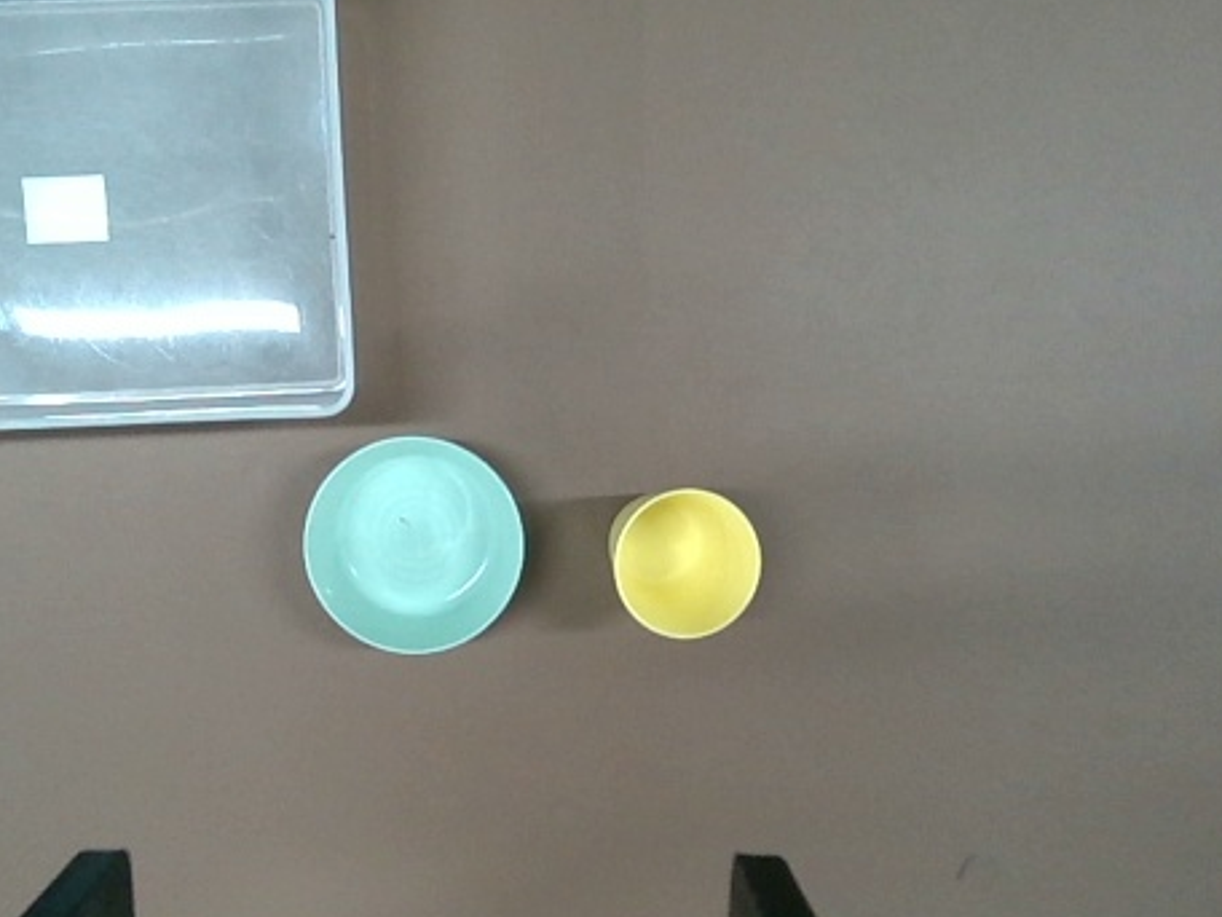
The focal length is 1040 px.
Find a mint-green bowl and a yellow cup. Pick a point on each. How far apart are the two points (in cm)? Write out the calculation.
Mint-green bowl: pixel (414, 545), depth ≈ 60.8 cm
Yellow cup: pixel (687, 561), depth ≈ 57.1 cm
Offset across the image ≈ 15.3 cm
Depth offset = 60.8 - 57.1 = 3.7 cm
Distance = √(offset across the image² + depth offset²) = √(15.3² + 3.7²) = 15.7 cm
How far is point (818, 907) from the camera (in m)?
0.646
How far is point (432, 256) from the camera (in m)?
0.586
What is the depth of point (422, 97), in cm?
57.4
